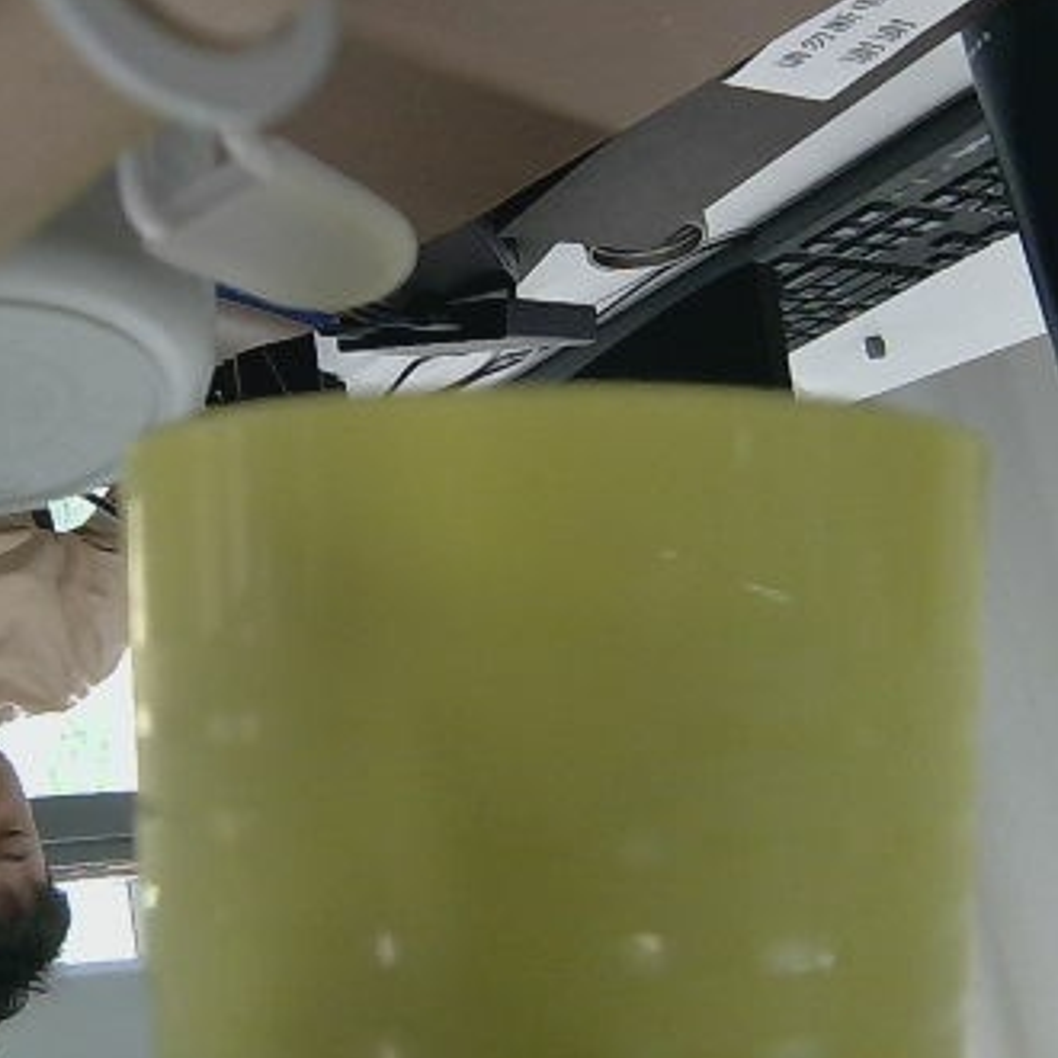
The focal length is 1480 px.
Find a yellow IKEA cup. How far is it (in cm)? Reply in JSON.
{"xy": [556, 697], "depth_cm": 10.5}
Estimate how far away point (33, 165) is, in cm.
9.0
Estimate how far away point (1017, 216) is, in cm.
58.7
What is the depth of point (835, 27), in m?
0.496
